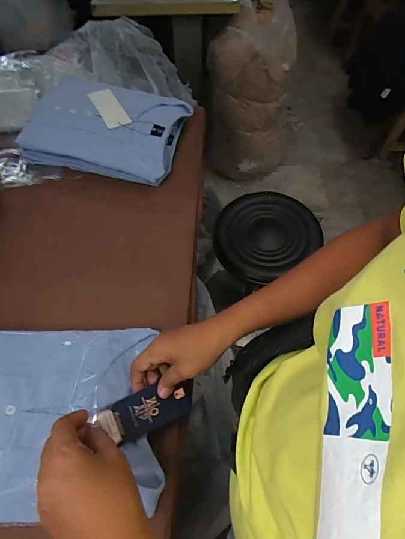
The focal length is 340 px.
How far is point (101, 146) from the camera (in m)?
0.64
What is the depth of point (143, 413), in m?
0.40
